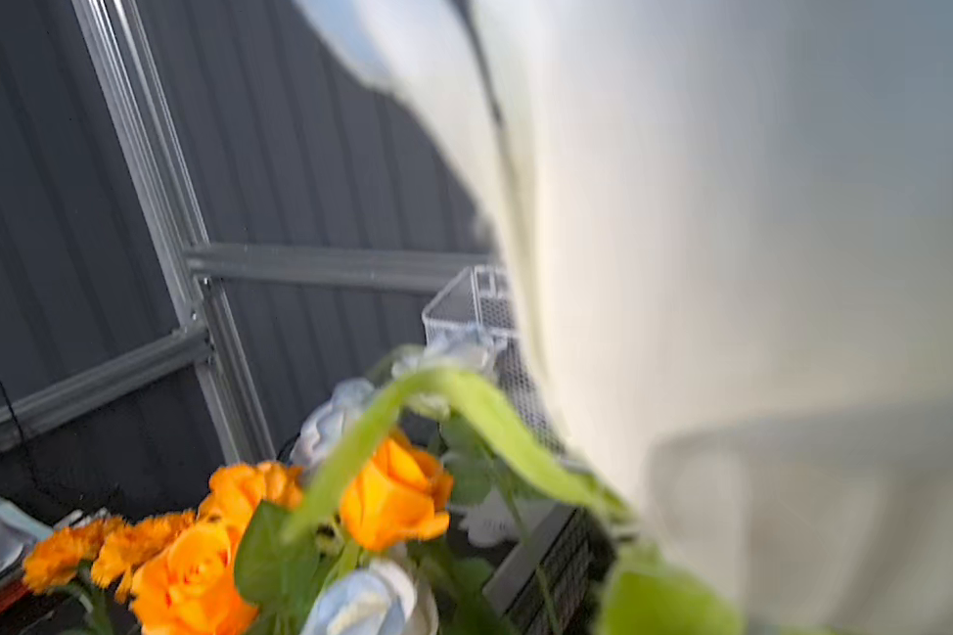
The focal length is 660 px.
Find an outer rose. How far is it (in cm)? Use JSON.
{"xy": [191, 611], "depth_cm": 32.3}
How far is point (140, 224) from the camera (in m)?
0.750
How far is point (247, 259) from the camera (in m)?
0.749
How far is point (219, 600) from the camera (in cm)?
32.9
